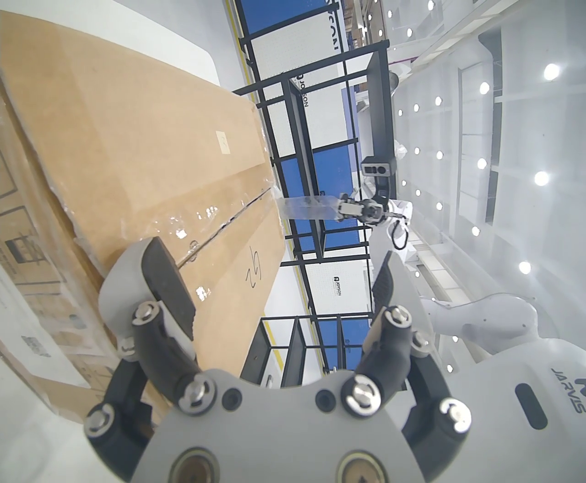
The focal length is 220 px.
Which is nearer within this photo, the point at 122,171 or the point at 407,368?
the point at 407,368

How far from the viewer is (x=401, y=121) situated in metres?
5.25

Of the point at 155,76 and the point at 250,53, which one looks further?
the point at 250,53

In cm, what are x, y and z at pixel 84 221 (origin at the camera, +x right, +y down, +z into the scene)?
(-7.6, -0.9, 8.1)

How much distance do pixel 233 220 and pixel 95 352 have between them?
0.14 m

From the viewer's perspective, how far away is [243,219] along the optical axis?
23.4 cm

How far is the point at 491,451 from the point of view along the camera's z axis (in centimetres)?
26.6

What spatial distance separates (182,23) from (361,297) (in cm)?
379.3

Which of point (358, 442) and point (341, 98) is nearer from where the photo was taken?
point (358, 442)

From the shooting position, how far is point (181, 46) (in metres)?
0.41

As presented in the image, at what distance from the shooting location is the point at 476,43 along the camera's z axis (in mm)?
3349

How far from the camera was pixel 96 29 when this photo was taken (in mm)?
246

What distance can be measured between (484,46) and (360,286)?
4582mm

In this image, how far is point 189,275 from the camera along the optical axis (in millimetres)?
141

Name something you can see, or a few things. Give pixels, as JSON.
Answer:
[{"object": "clear tape strip", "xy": [308, 207]}]

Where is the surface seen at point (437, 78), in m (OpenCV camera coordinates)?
(3.314, -3.507, 4.302)

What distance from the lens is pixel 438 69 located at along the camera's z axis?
424.4 centimetres

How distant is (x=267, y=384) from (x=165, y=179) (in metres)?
2.15
